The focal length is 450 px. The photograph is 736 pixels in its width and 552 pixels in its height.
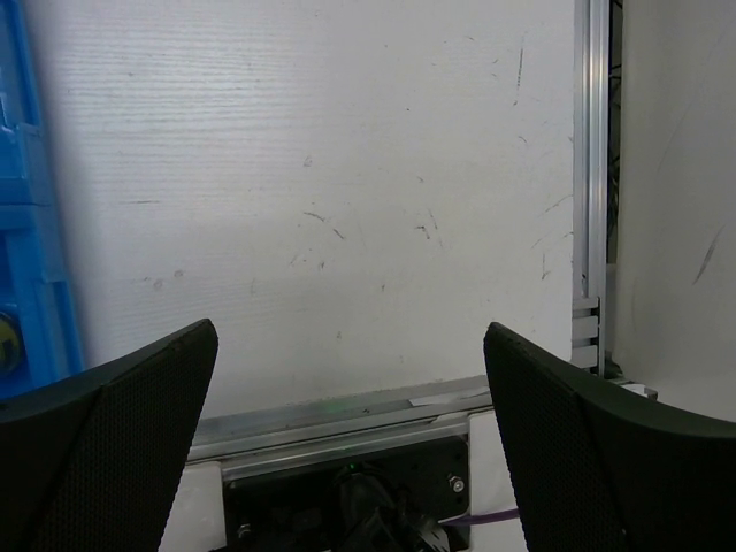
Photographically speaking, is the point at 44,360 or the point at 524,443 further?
the point at 44,360

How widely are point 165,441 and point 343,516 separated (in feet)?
0.76

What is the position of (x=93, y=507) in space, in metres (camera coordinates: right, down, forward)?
(-0.052, 0.043, 0.085)

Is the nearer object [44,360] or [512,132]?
[44,360]

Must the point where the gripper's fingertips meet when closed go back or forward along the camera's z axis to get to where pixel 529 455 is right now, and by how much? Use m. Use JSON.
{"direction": "back", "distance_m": 0.041}

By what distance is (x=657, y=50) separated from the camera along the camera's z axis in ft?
1.38

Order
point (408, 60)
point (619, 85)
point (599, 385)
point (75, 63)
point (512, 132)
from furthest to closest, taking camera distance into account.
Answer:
1. point (619, 85)
2. point (512, 132)
3. point (408, 60)
4. point (75, 63)
5. point (599, 385)

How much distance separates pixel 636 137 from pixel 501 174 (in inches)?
7.29

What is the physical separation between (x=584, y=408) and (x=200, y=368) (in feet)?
0.35

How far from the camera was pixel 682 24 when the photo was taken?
0.40 meters

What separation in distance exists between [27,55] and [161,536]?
26.7cm

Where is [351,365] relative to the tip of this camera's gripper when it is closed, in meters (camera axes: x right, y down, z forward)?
(-0.007, 0.047, 0.202)

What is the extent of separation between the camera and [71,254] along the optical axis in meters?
0.29

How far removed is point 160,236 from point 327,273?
0.385 feet

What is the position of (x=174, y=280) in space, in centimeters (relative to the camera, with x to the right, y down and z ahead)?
(-13.3, -0.2, 30.7)

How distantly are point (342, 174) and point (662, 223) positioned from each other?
31.6cm

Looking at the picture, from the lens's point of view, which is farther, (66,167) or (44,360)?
(66,167)

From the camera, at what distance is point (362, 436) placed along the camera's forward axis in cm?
36.7

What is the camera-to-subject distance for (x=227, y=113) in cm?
30.4

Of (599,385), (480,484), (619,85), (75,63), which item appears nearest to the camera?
(599,385)

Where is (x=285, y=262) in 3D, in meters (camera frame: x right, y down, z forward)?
(-0.060, -0.015, 0.328)

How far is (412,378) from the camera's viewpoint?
14.52 inches

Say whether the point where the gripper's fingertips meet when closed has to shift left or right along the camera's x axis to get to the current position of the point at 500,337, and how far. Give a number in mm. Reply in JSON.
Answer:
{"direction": "right", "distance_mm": 45}

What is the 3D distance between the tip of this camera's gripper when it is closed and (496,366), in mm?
48

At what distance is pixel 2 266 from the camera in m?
0.27

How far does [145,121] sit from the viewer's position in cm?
29.1

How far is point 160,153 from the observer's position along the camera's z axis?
0.969ft
